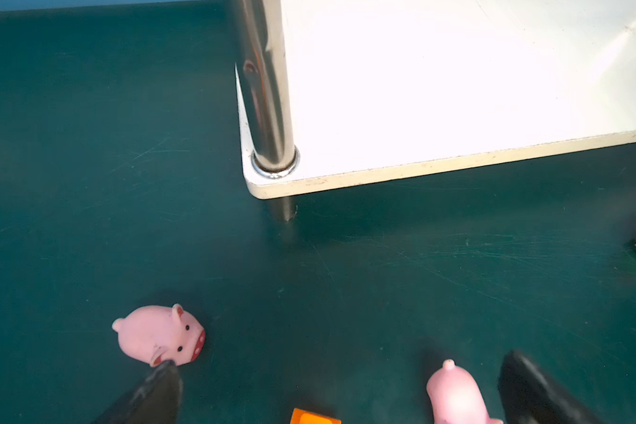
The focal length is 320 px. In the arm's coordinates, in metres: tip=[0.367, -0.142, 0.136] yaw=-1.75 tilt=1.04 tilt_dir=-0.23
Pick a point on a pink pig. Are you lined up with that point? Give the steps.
Pink pig: pixel (160, 334)
Going straight down, the gripper lands at: (317, 394)
Offset right in the picture ~ -0.093 m
Offset up in the picture ~ 0.028 m
Picture right, in the arm's axes = (cos(yaw), sin(yaw)) = (cos(-1.75), sin(-1.75)) = (-0.178, -0.984)
Picture up, in the arm's axes = (-sin(yaw), cos(yaw)) = (0.984, -0.178)
Move = offset right * picture right + offset up * picture up = -0.093 * (-0.178, -0.984) + 0.028 * (0.984, -0.178) = (0.044, 0.087) m
New position = tip + move = (0.367, -0.142) + (0.044, 0.087) = (0.411, -0.055) m
Distance to move = sqrt(0.044**2 + 0.087**2) = 0.097 m
Lined up (within 0.02 m)? 0.097 >= 0.02, so no
